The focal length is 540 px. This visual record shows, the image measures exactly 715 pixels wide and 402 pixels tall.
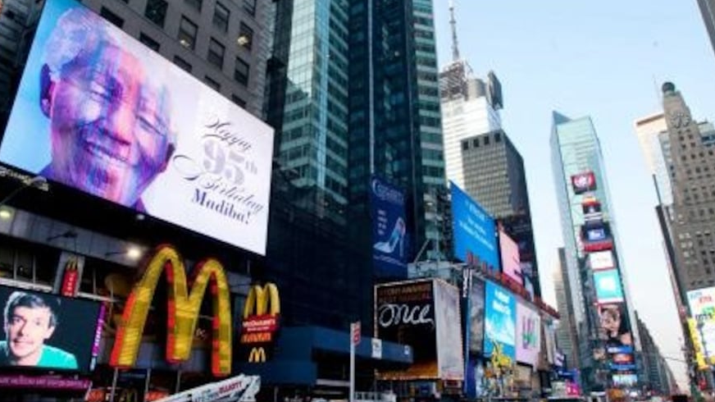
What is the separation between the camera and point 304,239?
159 feet

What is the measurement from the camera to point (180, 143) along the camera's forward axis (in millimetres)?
28242

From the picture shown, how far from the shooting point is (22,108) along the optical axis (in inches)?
851

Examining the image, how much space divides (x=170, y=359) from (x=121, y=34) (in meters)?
16.2

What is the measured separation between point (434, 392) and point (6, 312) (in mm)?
49914

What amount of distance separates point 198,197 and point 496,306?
55258mm

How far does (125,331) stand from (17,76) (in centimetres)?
1193

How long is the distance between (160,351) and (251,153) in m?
12.4

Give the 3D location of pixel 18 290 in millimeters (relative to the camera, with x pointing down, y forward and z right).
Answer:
(3387, 20126, -12815)

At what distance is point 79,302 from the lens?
21.6m

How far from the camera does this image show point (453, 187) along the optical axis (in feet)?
215

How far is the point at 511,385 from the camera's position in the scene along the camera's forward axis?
252ft

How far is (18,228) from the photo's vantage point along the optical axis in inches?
886

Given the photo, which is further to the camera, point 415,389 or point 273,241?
point 415,389

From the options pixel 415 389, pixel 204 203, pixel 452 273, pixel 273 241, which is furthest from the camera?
pixel 452 273

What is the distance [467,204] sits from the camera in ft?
228

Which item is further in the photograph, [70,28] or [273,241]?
[273,241]

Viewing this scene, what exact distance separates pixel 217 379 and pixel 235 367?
1.17 metres

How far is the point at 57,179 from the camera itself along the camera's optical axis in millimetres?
22135

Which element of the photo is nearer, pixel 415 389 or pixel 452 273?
pixel 415 389

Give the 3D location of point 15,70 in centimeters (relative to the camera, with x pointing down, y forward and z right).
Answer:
(-594, 2409, -1564)

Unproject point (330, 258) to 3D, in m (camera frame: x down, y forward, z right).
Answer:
(5.56, 52.52, -2.71)

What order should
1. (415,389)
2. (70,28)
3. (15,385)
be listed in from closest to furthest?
(15,385) < (70,28) < (415,389)
